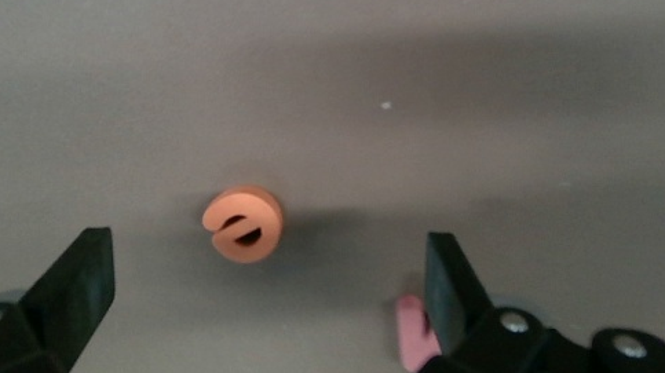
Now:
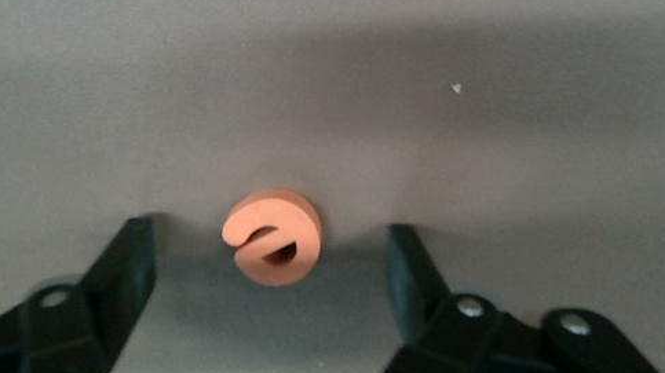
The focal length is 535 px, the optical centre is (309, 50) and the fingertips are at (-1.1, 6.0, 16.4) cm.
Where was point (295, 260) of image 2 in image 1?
[260, 242]
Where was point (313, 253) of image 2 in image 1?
[275, 236]
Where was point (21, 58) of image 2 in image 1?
[17, 62]
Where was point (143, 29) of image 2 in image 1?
[137, 35]
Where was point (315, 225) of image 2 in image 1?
[277, 214]
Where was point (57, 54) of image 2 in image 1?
[51, 58]
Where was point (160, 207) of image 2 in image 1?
[147, 196]
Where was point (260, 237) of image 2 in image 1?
[232, 224]
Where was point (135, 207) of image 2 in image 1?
[123, 197]
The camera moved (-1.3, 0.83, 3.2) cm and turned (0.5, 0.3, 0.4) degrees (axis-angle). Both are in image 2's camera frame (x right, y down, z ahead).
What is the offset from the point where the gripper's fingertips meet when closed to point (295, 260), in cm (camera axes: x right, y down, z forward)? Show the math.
Same point in image 1: (260, 242)
Lens distortion: small
Corrected for the turn = (260, 242) rotated by (-0.5, -0.3, -0.4) degrees = (258, 248)
Parallax in x = 258 - 295 = -37 px
Pixels from centre = 258 - 309 = -51 px
Depth = (focal length · move right - pixels from centre · move ahead) / parallax = (535 · (-1.3) - (-51) · 3.2) / (-37) = (-695.5 - (-163.2)) / (-37) = -532.3 / (-37) = 14.4 cm
Right of the camera = (x - centre x) · depth / focal length = (295 - 309) · 14.4 / 535 = -0.4 cm
Down from the camera = (y - centre y) · depth / focal length = (260 - 50) · 14.4 / 535 = 5.7 cm
From the fingertips = (right, down, depth) - fingertips = (-0.4, 5.7, 14.4) - (-1.1, 6.0, 16.4) = (0.7, -0.3, -2.0) cm
Between the fingers? yes
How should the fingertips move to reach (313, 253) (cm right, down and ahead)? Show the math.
Same point in image 1: (275, 236)
Lens distortion: small
Corrected for the turn = (275, 236) rotated by (-0.5, -0.3, -0.4) degrees = (273, 242)
Parallax in x = 273 - 313 = -40 px
Pixels from centre = 273 - 309 = -36 px
Depth = (focal length · move right - pixels from centre · move ahead) / parallax = (535 · (-1.3) - (-36) · 3.2) / (-40) = (-695.5 - (-115.2)) / (-40) = -580.3 / (-40) = 14.5 cm
Right of the camera = (x - centre x) · depth / focal length = (313 - 309) · 14.5 / 535 = 0.1 cm
Down from the camera = (y - centre y) · depth / focal length = (253 - 50) · 14.5 / 535 = 5.5 cm
From the fingertips = (right, down, depth) - fingertips = (0.1, 5.5, 14.5) - (-1.1, 6.0, 16.4) = (1.2, -0.5, -1.9) cm
Between the fingers? yes
